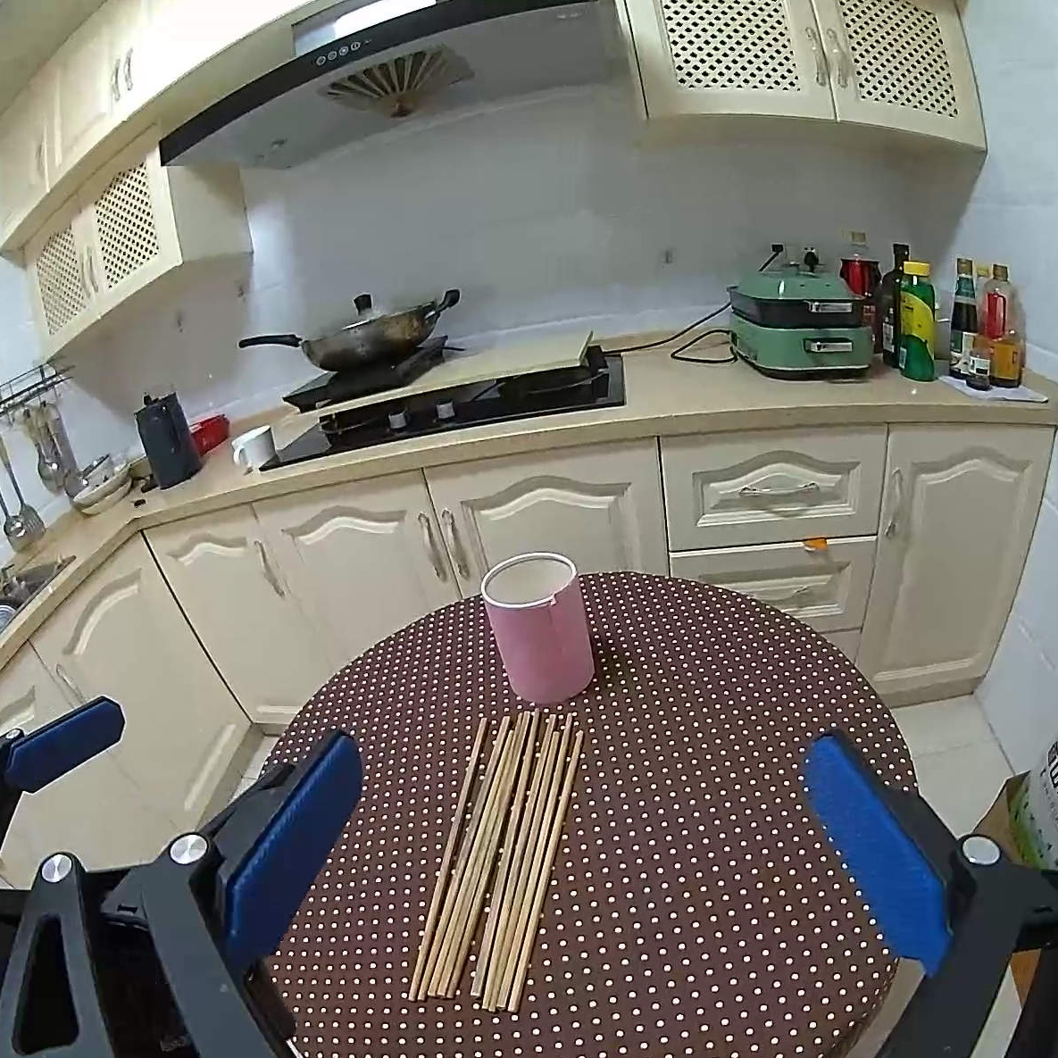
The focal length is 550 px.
If I drew a straight line from the kitchen counter near [672, 392] to the brown polka-dot cloth near [717, 847], how long would it be? Answer: around 79.5 centimetres
Looking at the upright pink cylindrical holder near [539, 628], how wide is it? Answer: around 7.9 centimetres
Tell me the distance from the viewpoint to the kitchen counter near [672, 392]. Answer: around 93.6 centimetres
Next: overall length of the upright pink cylindrical holder near [539, 628]. Answer: around 13.8 centimetres
Which is closer to the camera if you compare the brown polka-dot cloth near [717, 847] and the upright pink cylindrical holder near [539, 628]? Answer: the brown polka-dot cloth
